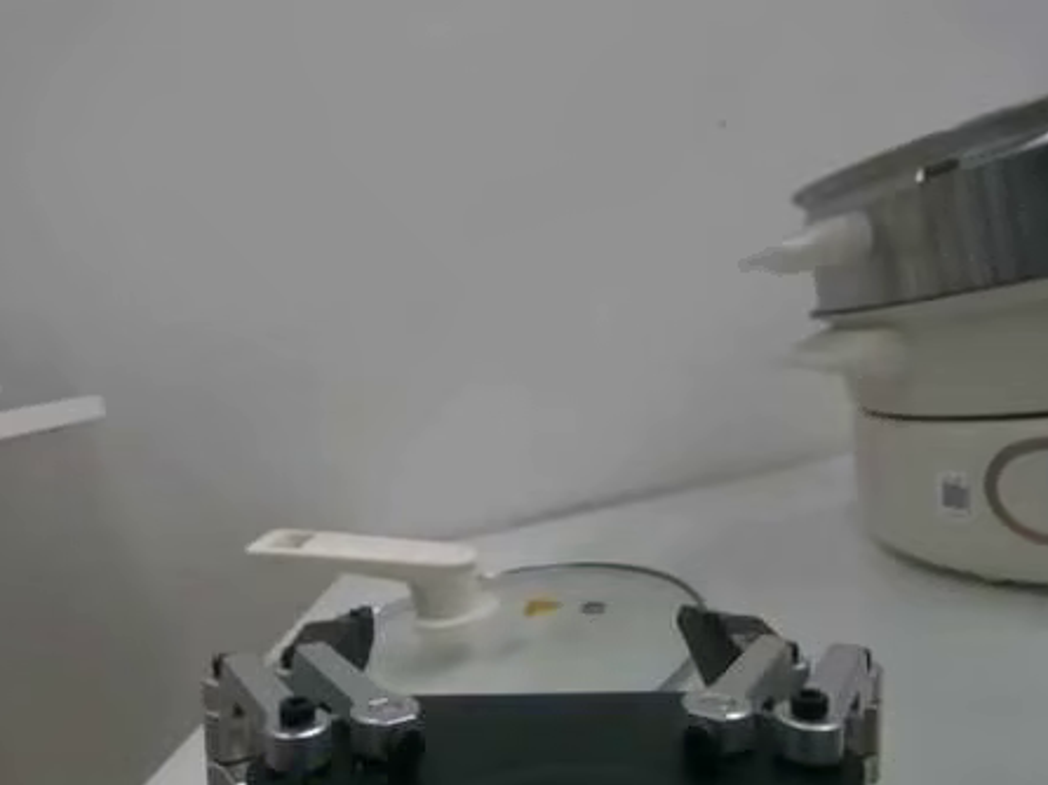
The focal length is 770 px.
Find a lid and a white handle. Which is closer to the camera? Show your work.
Lid: at (579, 631), depth ≈ 44.0 cm
White handle: at (835, 240), depth ≈ 39.6 cm
Compare the depths: 39.6 < 44.0
Answer: white handle
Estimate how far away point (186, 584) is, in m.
0.858
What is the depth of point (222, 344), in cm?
81.0
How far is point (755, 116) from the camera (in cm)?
70.7
